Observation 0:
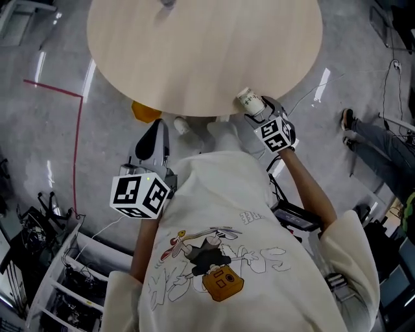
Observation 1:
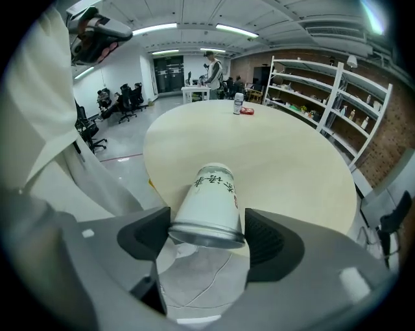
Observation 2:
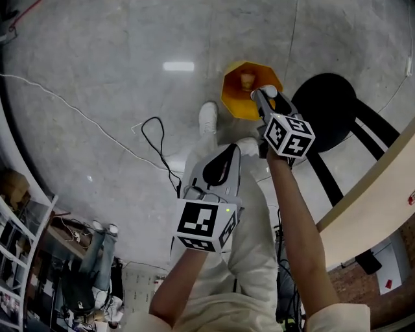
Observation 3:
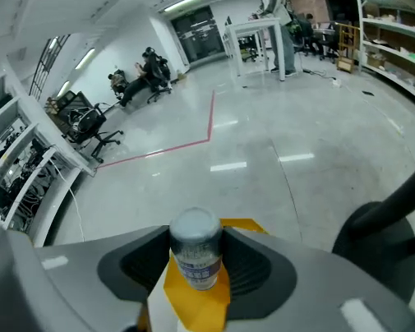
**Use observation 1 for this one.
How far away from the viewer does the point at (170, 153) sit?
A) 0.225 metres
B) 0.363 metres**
A)

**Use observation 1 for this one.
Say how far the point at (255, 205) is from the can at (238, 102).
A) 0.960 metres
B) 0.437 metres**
B)

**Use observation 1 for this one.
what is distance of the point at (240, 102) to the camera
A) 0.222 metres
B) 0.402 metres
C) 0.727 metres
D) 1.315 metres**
B)

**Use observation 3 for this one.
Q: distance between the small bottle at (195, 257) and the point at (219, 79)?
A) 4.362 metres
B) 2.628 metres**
B)

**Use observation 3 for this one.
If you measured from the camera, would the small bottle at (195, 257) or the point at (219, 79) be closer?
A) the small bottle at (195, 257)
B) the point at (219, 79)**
A)

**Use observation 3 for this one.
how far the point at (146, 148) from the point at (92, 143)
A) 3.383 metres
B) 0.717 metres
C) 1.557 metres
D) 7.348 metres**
C)

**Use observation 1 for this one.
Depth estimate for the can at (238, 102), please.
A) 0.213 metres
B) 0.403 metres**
B)

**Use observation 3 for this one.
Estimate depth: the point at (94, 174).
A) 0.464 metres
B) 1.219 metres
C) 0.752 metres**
B)

